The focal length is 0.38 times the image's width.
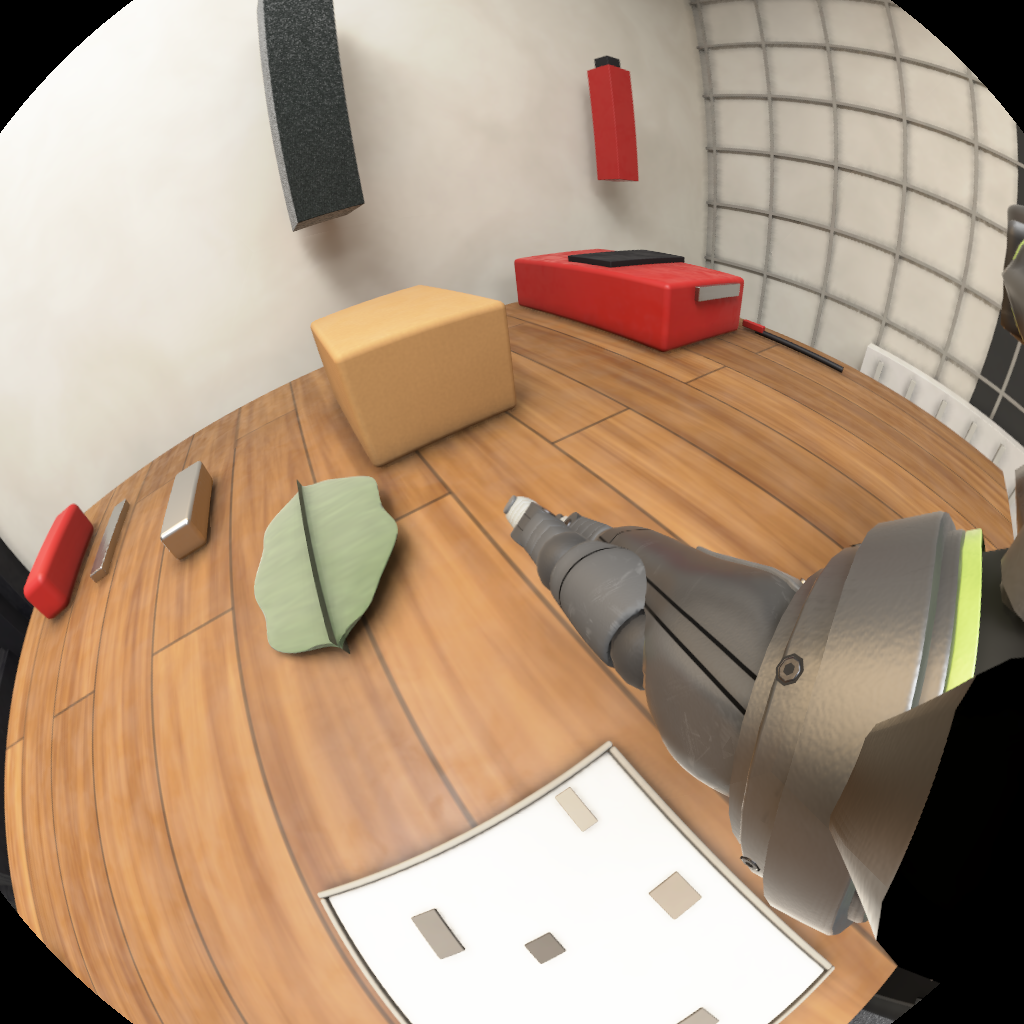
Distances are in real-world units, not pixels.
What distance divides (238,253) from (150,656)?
2.997ft

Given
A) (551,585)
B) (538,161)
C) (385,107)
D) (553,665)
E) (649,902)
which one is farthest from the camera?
(538,161)

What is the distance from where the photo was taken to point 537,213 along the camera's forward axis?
0.987 meters

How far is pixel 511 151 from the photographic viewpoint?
0.805 meters

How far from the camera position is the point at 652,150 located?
0.983 meters

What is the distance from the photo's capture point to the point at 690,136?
98.9cm

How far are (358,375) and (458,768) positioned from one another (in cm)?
38.5

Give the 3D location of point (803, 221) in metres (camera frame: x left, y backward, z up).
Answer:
(-1.224, -0.943, 1.220)

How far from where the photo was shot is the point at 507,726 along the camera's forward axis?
23.9 cm

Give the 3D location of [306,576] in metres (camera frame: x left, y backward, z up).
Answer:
(0.199, -0.333, -0.063)

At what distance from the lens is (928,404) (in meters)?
0.788

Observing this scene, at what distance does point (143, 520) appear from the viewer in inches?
18.62

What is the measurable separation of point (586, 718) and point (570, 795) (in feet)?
0.193

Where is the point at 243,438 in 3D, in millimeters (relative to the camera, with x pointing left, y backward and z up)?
(521, -610, 143)

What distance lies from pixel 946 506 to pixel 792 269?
1485mm

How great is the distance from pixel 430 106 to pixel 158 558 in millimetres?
1234

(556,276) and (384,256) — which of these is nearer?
(556,276)

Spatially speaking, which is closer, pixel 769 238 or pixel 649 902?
pixel 649 902

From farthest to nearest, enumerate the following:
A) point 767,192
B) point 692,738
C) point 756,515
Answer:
point 767,192 → point 756,515 → point 692,738

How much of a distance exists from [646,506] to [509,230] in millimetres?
1081

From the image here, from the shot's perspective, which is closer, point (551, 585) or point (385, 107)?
point (551, 585)

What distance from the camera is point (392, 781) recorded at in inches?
8.36

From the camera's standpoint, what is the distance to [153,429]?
71.3 centimetres
